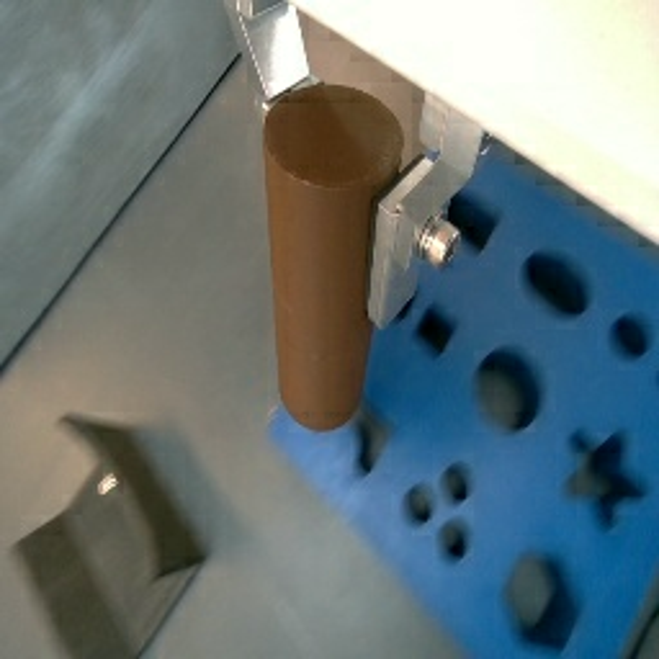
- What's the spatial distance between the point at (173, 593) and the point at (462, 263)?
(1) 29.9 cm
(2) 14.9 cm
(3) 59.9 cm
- 1
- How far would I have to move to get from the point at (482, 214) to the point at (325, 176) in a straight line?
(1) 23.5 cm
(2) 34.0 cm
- 1
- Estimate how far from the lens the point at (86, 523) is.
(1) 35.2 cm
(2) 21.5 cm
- 1
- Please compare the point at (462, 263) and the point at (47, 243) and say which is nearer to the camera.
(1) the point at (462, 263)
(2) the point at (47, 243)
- 1
